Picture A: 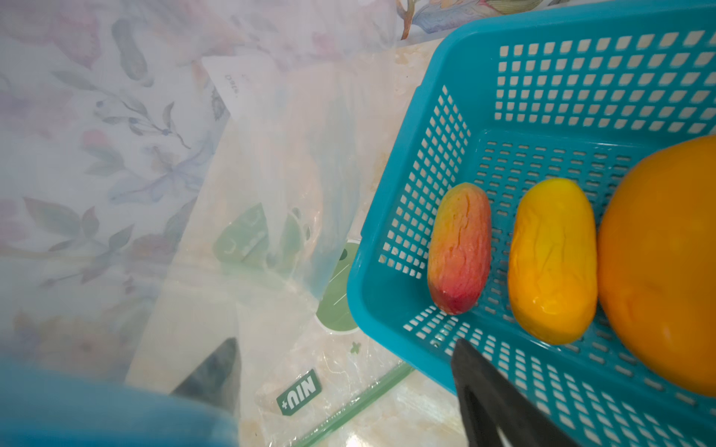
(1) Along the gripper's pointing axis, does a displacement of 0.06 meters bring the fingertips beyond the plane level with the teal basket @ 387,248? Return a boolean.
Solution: false
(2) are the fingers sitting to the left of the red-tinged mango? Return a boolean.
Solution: true
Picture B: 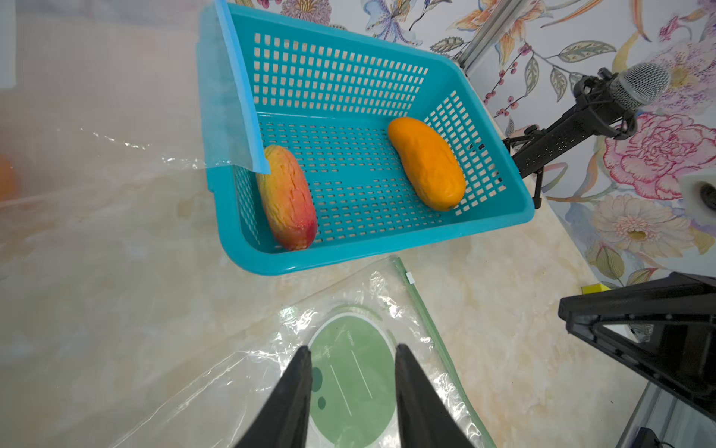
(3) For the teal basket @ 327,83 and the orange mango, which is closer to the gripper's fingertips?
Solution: the orange mango
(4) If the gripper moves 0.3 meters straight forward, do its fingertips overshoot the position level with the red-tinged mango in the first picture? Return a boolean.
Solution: true
